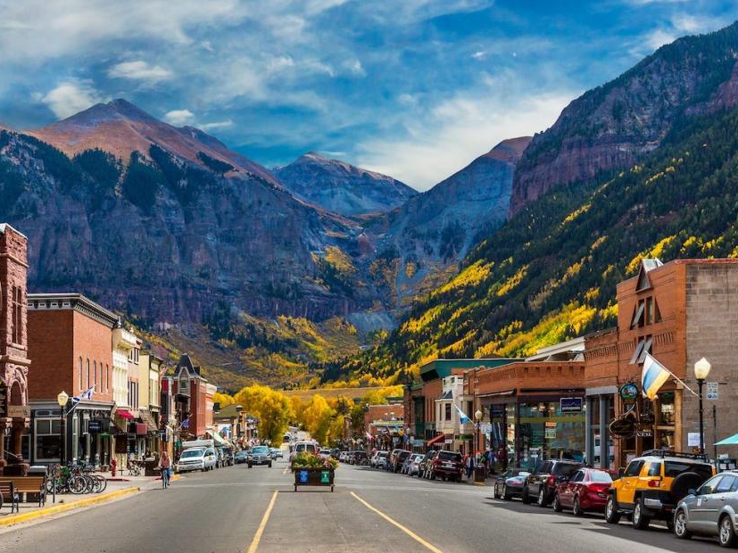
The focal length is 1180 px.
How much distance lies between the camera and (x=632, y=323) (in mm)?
60448

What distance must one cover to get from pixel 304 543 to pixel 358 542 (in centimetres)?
113

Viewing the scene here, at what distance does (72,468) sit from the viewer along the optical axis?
173 ft

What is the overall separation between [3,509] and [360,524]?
41.9ft

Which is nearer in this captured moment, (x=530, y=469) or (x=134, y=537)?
(x=134, y=537)

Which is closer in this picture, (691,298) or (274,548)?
(274,548)

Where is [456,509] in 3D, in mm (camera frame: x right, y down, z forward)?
(2847, 7599, 38716)

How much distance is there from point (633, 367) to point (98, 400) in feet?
119

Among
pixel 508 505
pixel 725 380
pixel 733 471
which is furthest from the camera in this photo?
pixel 725 380

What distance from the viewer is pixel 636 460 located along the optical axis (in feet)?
112

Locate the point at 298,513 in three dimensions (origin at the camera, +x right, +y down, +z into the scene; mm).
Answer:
(-2050, 6885, 34480)

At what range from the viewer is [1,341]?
49215mm

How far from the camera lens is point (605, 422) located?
2565 inches

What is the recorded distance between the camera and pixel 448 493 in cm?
5259

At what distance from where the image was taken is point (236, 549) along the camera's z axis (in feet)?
76.3

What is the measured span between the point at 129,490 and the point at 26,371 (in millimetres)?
7337

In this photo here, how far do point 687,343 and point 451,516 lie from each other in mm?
22192

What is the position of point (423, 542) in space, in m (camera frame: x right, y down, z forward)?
(1.15, 5.61, 25.04)

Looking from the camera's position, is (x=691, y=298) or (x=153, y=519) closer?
(x=153, y=519)

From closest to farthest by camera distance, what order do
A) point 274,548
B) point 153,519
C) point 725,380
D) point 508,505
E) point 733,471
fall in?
point 274,548 < point 733,471 < point 153,519 < point 508,505 < point 725,380

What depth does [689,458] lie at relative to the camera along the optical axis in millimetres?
34192

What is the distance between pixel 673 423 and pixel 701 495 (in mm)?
25342

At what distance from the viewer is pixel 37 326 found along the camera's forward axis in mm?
70687
